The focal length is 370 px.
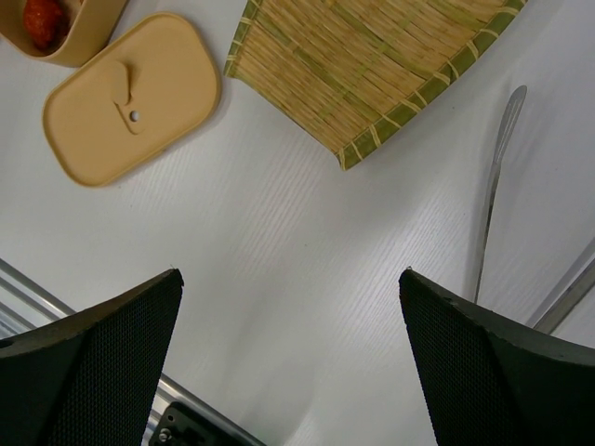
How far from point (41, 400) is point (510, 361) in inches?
3.68

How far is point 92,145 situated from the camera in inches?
13.79

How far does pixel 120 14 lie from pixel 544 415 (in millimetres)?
400

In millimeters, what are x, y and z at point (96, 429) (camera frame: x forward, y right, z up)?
(88, -49, -50)

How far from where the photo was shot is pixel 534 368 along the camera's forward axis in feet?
0.22

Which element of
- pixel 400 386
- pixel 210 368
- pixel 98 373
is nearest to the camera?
pixel 98 373

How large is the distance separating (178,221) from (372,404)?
0.25 meters

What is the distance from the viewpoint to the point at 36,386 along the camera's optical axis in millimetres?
68

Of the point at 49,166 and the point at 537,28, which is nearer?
the point at 537,28

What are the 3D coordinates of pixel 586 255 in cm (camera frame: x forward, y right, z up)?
(27.3, 21.9, -2.2)

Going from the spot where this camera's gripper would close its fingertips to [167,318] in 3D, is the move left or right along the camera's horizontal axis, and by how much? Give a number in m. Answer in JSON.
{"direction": "left", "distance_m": 0.044}

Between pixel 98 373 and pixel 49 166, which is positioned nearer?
pixel 98 373

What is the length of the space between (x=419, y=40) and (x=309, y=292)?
222mm

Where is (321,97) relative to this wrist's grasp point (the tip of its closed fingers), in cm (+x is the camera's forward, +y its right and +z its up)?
(12.9, 2.2, 11.9)

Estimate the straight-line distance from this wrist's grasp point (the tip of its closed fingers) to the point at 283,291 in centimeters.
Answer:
19.3

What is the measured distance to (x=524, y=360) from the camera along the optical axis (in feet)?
0.23

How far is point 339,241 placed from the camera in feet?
1.04

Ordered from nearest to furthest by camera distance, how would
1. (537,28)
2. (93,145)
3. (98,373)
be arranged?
(98,373) → (537,28) → (93,145)

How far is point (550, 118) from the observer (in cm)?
26.3

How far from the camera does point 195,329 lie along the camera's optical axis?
36.8 cm

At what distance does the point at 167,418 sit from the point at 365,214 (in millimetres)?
306

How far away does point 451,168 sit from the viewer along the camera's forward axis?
0.935 ft

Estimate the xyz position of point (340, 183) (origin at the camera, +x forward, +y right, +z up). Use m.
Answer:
(0.307, 0.036, 0.036)

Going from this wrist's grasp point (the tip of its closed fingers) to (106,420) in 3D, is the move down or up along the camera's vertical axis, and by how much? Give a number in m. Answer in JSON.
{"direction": "down", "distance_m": 0.030}

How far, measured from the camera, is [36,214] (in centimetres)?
38.8

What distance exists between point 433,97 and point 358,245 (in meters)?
0.13
